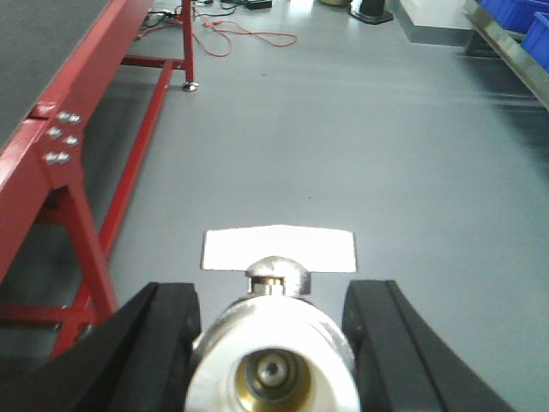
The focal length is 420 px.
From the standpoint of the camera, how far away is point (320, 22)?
9.600 feet

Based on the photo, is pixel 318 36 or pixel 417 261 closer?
pixel 417 261

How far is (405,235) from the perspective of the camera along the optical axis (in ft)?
5.07

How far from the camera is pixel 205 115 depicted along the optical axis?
203.2 centimetres

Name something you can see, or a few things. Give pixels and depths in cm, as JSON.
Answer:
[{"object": "valve", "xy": [273, 361], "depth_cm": 11.2}]

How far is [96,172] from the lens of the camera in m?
1.68

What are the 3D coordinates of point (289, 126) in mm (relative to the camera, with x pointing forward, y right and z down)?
(2008, 118, -287)

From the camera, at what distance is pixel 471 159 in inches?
75.19

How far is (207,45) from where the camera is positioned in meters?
2.58

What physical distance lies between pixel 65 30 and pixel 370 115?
5.219 ft

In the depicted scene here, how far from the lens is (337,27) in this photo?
289.5 centimetres

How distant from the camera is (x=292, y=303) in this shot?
0.10m

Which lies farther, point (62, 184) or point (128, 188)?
point (128, 188)

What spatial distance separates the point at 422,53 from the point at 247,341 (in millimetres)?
2882

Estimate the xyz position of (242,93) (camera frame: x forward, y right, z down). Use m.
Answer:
(2.194, -0.115, -0.483)

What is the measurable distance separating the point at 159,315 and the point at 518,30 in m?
2.57

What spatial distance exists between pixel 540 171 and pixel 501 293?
78.7 centimetres
